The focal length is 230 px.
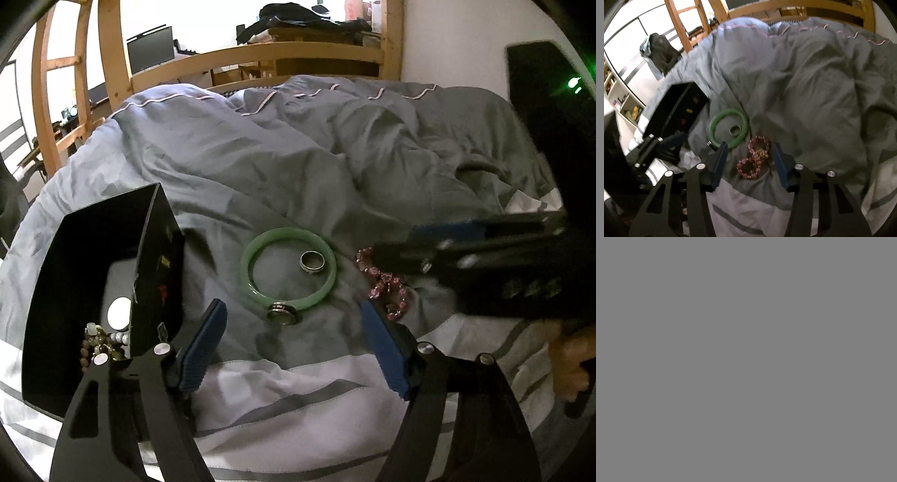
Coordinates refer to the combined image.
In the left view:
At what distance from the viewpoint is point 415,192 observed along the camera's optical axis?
189 mm

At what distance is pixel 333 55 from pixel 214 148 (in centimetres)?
79.5

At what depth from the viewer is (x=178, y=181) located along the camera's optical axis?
8.68 inches

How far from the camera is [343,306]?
0.16 metres

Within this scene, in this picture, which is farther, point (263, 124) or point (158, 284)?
point (263, 124)

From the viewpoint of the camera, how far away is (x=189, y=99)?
0.34m

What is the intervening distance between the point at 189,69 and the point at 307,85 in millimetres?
437

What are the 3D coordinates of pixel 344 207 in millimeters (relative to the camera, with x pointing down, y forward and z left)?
(-34, 191, -42)

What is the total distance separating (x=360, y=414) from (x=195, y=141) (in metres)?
0.32

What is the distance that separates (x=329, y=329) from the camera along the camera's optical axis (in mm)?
147

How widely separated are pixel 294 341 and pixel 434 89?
784mm

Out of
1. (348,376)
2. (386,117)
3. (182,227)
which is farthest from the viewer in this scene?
(386,117)

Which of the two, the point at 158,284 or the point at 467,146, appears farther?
the point at 467,146

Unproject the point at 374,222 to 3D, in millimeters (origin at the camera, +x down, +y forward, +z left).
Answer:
(-21, 189, -68)

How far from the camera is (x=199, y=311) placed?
137 millimetres

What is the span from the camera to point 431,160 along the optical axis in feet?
0.63

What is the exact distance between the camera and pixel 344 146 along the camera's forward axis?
0.813ft
